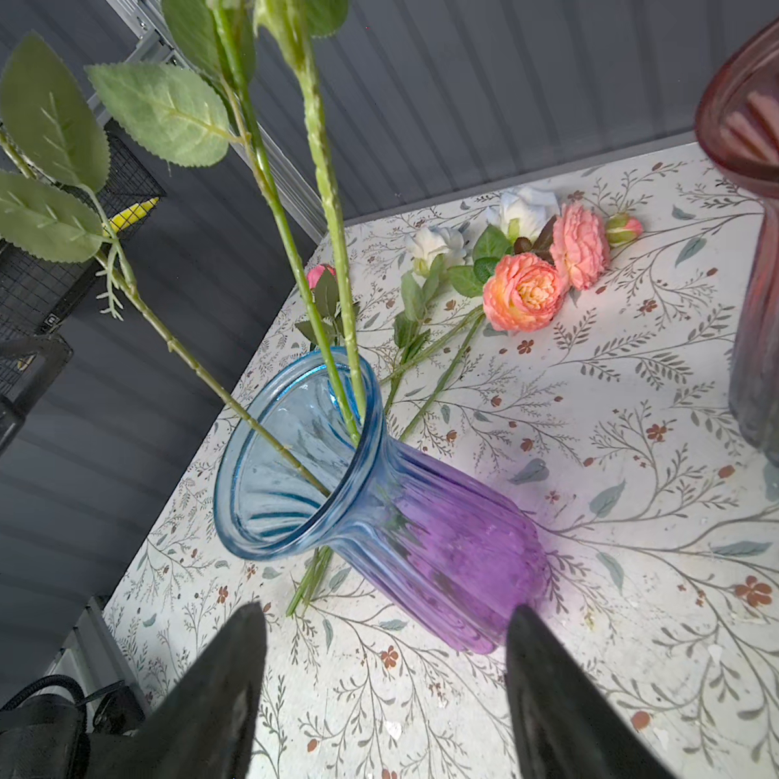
Input: Would rotating the camera to the right push the white rose seen at x=526, y=206 further from the centre of view?
Output: no
Input: Would the NumPy slice img[:, img.shape[1] // 2:] include the pink rose seen at x=526, y=287?
Output: yes
